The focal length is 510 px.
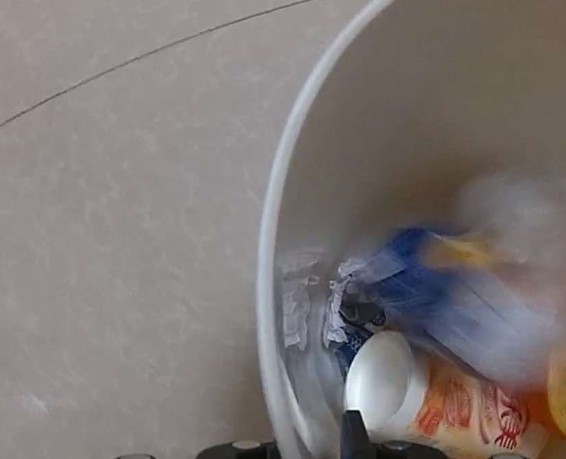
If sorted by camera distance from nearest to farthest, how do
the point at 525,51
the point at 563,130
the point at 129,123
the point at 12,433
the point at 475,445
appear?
the point at 525,51, the point at 563,130, the point at 475,445, the point at 12,433, the point at 129,123

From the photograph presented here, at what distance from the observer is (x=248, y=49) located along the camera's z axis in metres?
0.429

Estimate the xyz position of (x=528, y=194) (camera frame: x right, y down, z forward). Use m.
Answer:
(0.121, -0.021, 0.236)

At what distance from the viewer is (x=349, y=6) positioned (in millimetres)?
441

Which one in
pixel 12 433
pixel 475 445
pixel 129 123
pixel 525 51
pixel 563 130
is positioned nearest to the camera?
pixel 525 51

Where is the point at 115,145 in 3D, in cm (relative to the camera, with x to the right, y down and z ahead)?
(-13.8, -7.2, 40.9)

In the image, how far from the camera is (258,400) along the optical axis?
0.351m

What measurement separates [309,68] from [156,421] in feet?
1.007

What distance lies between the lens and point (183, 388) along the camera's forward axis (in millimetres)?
355

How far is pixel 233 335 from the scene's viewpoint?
14.31 inches

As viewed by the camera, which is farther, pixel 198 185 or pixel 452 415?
pixel 198 185

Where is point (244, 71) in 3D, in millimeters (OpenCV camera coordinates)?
(-34, -134, 423)

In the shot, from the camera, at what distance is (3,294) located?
380 millimetres

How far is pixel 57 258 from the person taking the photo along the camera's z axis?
38.5 cm

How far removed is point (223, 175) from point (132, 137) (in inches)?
3.41

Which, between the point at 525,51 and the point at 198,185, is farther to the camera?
the point at 198,185

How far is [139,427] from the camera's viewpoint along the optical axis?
348 millimetres

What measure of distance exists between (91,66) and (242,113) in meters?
0.154

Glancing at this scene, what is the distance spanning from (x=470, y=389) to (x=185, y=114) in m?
0.302

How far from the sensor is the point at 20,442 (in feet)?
1.140

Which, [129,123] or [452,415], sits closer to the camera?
[452,415]

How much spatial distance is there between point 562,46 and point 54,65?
1.399 feet

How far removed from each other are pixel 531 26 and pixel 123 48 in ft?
1.223
